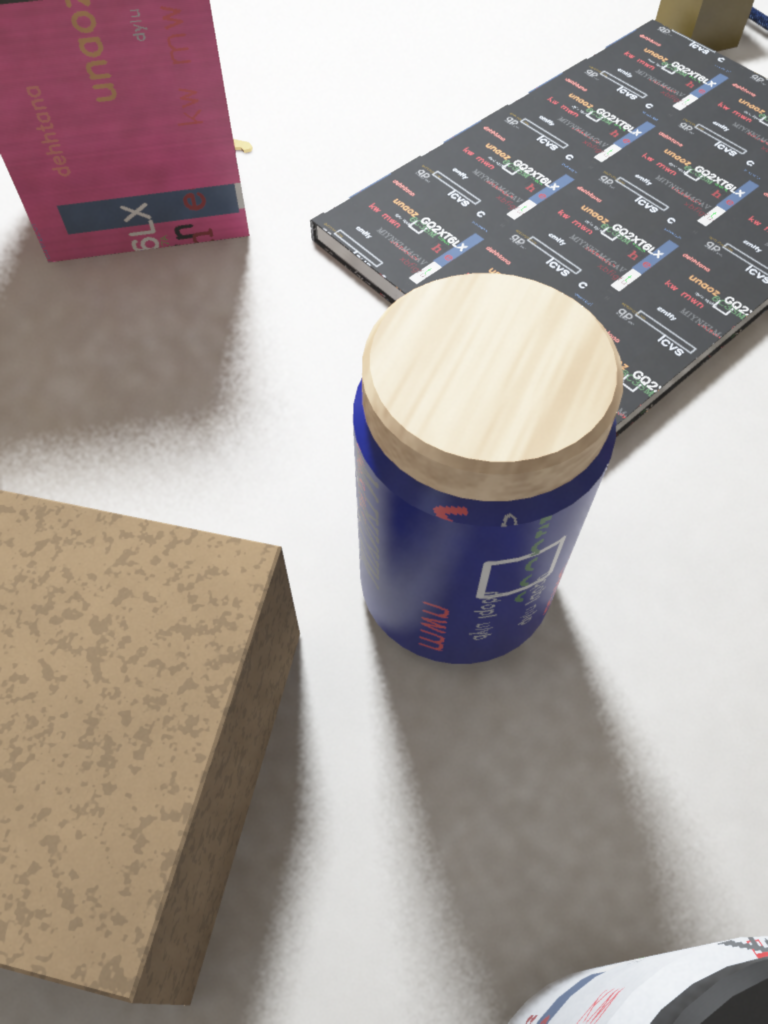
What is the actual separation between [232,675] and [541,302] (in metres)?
0.121

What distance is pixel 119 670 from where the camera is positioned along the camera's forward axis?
0.689ft

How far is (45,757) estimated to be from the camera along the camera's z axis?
199mm

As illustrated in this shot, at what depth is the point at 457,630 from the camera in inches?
9.75

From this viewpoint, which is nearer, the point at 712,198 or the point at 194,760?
the point at 194,760

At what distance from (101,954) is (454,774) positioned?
0.383 ft

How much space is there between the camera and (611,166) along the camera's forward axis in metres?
0.393

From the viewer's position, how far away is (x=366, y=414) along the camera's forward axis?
0.199 meters

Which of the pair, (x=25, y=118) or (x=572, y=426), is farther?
(x=25, y=118)

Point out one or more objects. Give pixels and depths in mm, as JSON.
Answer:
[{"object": "jar", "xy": [478, 459], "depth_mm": 180}]

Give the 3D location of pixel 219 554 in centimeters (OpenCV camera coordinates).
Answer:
(-4.5, 1.2, 22.7)

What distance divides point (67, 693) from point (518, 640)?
0.137 m

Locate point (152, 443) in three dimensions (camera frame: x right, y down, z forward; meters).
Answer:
(-0.090, -0.027, 0.324)

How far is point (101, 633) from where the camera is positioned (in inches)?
8.47

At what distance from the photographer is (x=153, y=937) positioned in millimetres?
180

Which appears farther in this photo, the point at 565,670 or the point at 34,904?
the point at 565,670

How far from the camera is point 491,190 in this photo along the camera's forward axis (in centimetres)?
38.3
